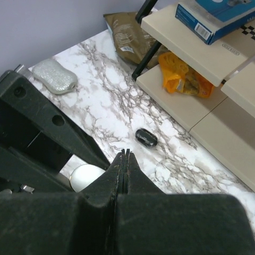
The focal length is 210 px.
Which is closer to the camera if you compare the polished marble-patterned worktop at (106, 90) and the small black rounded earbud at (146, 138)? the small black rounded earbud
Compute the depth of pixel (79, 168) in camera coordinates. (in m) around 0.158 meters
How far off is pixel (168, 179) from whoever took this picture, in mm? around 539 millimeters
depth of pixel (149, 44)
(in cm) around 70.9 centimeters
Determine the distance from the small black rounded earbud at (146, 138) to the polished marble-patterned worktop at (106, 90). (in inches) around 8.3 inches
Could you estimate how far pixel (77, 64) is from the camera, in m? around 0.711 meters
